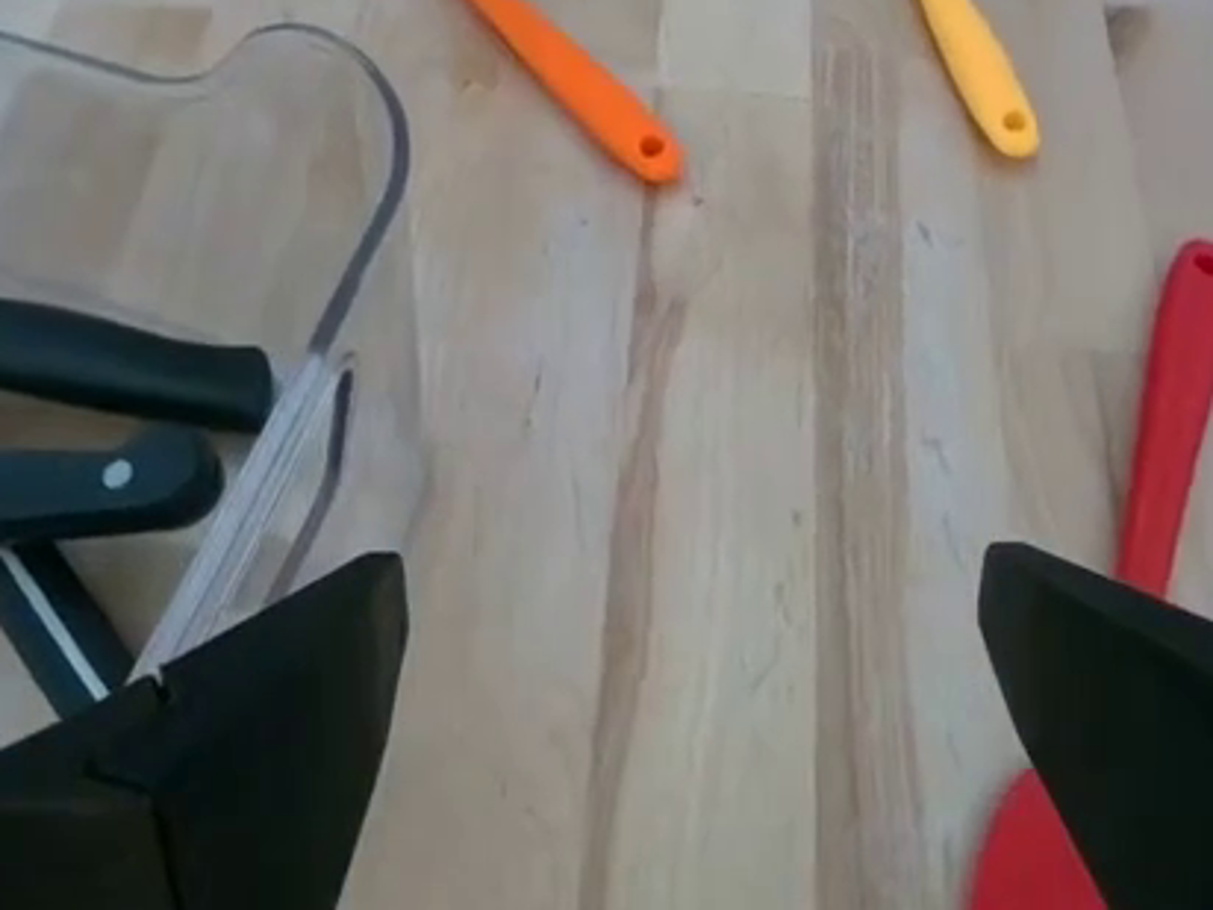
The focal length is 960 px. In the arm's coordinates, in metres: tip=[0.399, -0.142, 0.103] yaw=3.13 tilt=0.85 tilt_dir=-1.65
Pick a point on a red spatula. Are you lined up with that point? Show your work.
Red spatula: pixel (1023, 870)
Where the gripper would land, going straight down: (617, 737)
Gap right in the image ≈ 0.076 m
Gap up in the image ≈ -0.026 m
Image right, in the arm's axes = (cos(yaw), sin(yaw)) = (cos(3.13), sin(3.13)) = (-1.000, 0.012)
Image up, in the arm's axes = (-sin(yaw), cos(yaw)) = (-0.012, -1.000)
Move = gap right × image right + gap up × image up = 0.076 × (-1.000, 0.012) + (-0.026) × (-0.012, -1.000) = (-0.076, 0.027) m
Goal = tip + move = (0.399, -0.142) + (-0.076, 0.027) = (0.323, -0.115) m
Length of the move = √((-0.076)² + 0.027²) = 0.081 m
Lined up (within 0.02 m)? 0.081 ≥ 0.02, so no
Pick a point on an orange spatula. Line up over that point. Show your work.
Orange spatula: pixel (599, 98)
Where the gripper would land, going straight down: (617, 737)
Gap right in the image ≈ -0.004 m
Gap up in the image ≈ 0.170 m
Image right, in the arm's axes = (cos(yaw), sin(yaw)) = (cos(3.13), sin(3.13)) = (-1.000, 0.012)
Image up, in the arm's axes = (-sin(yaw), cos(yaw)) = (-0.012, -1.000)
Move = gap right × image right + gap up × image up = -0.004 × (-1.000, 0.012) + 0.170 × (-0.012, -1.000) = (0.002, -0.170) m
Goal = tip + move = (0.399, -0.142) + (0.002, -0.170) = (0.401, -0.312) m
Length of the move = √(0.002² + (-0.170)²) = 0.170 m
Lined up before moving (within 0.02 m)? 0.170 ≥ 0.02, so no
